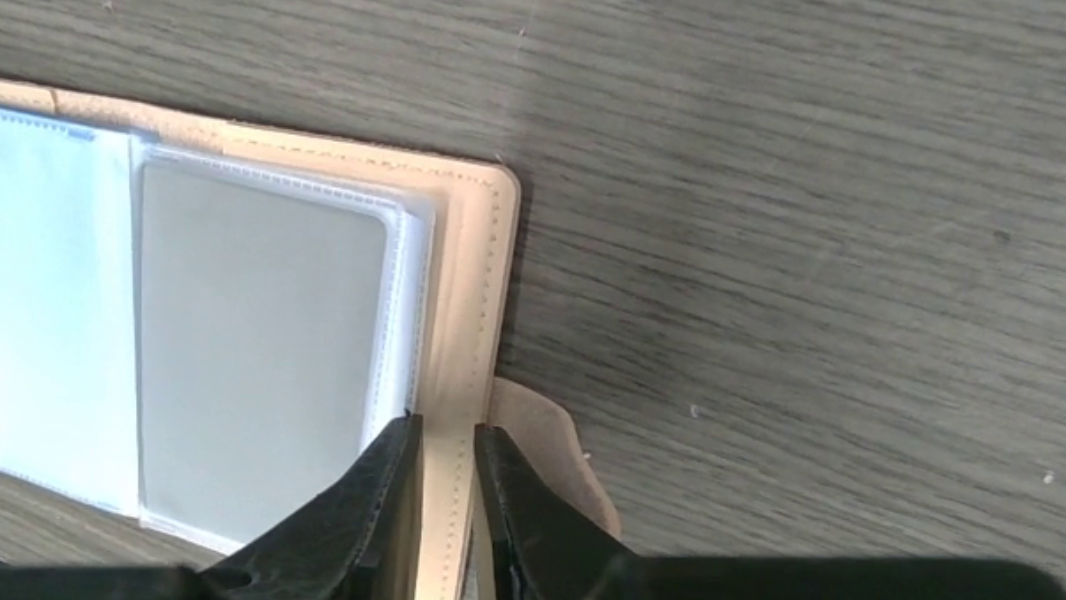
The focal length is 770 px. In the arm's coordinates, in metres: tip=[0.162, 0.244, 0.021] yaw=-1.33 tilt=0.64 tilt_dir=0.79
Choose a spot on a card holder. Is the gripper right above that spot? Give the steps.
Card holder: at (11, 179)
Going straight down, the gripper lands at: (450, 430)
Error right in the picture ≈ -0.100 m
Error up in the picture ≈ 0.046 m
Picture right, in the arm's axes = (cos(yaw), sin(yaw)) = (cos(-1.33), sin(-1.33)) = (0.238, -0.971)
Picture up, in the arm's axes = (-sin(yaw), cos(yaw)) = (0.971, 0.238)
Move = error right × picture right + error up × picture up = -0.100 × (0.238, -0.971) + 0.046 × (0.971, 0.238) = (0.021, 0.108) m
Target = tip + move = (0.162, 0.244) + (0.021, 0.108) = (0.183, 0.352) m
Distance to move = √(0.021² + 0.108²) = 0.110 m
Lined up (within 0.02 m)? 0.110 ≥ 0.02, so no
